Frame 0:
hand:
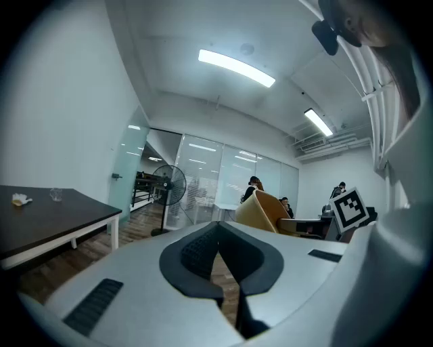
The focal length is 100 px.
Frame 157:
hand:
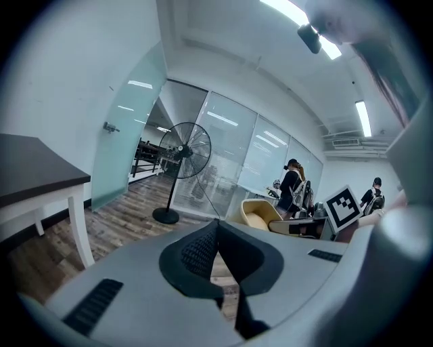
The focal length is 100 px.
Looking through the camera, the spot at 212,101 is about 6.5 ft away.
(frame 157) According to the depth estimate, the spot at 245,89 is 6.9 ft from the camera.
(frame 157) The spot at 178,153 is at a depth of 4.8 ft.
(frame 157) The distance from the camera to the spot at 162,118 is 7.9 ft.
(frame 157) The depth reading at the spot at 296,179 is 4.8 ft.
